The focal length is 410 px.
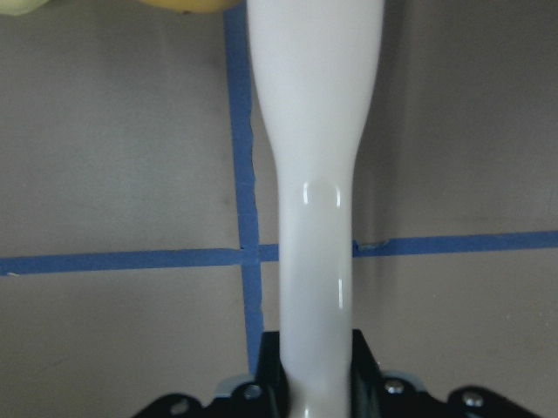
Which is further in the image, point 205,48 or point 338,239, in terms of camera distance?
point 205,48

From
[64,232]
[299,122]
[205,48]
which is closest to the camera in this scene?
[299,122]

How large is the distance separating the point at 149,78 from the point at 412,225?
5.60 inches

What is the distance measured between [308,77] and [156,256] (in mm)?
126

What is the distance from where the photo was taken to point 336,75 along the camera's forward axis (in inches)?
4.78

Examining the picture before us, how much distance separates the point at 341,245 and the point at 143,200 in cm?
10.7

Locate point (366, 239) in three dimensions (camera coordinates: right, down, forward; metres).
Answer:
(0.044, 0.015, 0.206)

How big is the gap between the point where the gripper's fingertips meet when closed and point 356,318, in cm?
7.0

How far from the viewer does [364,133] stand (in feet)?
0.61

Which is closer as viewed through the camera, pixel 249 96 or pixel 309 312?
pixel 309 312

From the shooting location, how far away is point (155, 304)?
0.21 m

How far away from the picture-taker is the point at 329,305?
0.13 m

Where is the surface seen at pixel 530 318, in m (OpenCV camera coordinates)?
(0.143, 0.062, 0.230)

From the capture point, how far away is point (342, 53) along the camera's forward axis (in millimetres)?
120

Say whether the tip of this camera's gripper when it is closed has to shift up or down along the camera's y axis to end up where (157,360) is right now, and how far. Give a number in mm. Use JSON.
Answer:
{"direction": "down", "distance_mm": 28}

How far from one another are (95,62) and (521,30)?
18.1cm

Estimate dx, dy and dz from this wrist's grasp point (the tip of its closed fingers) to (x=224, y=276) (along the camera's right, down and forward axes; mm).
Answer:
(-41, -23, 50)

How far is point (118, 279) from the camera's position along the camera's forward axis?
208 millimetres

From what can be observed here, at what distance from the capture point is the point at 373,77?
0.13 meters

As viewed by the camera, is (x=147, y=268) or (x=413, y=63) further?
(x=147, y=268)

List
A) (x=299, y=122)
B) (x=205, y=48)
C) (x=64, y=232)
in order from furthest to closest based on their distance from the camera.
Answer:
(x=64, y=232) → (x=205, y=48) → (x=299, y=122)

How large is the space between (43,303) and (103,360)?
0.151 feet

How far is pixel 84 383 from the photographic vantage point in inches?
9.17

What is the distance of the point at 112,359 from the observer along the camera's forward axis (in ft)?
0.74

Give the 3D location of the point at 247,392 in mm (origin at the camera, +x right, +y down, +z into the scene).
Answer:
(-9, 50, 111)

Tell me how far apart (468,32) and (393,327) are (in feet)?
0.50

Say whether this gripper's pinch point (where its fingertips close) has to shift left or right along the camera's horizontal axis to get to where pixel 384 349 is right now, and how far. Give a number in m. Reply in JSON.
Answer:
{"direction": "right", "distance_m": 0.048}
